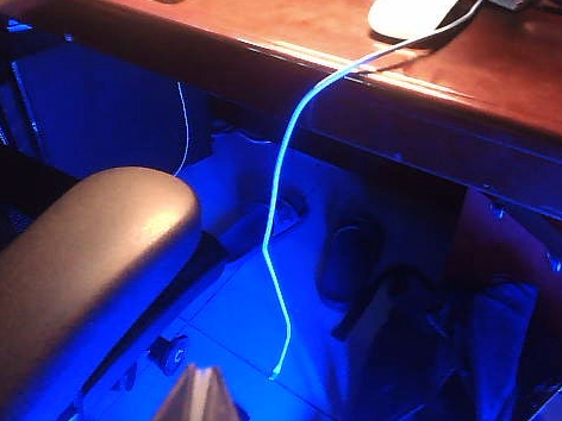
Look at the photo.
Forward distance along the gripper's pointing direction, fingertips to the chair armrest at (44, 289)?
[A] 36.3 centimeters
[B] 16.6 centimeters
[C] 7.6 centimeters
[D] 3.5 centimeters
[B]
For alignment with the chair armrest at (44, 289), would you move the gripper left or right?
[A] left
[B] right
[A]
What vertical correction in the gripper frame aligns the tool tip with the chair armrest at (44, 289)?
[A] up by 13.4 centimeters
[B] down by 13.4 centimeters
[B]
